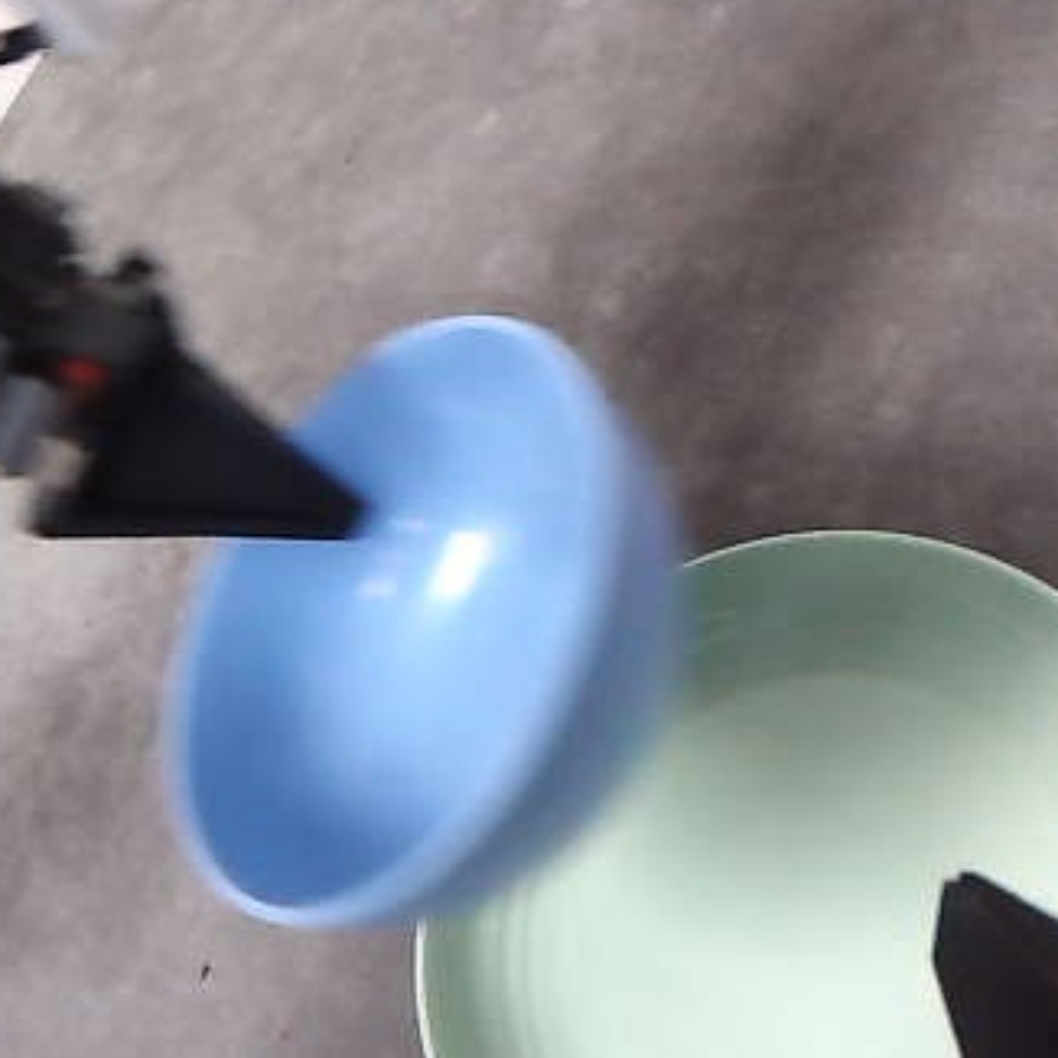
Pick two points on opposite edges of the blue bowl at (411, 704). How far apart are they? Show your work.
Real span ≈ 13.6 cm
Edges: (257, 913), (600, 391)
Apparent span = √((600 - 257)² + (913 - 391)²) = 625 px
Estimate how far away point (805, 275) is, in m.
0.476
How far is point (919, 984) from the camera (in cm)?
34.6
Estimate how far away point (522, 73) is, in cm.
62.0
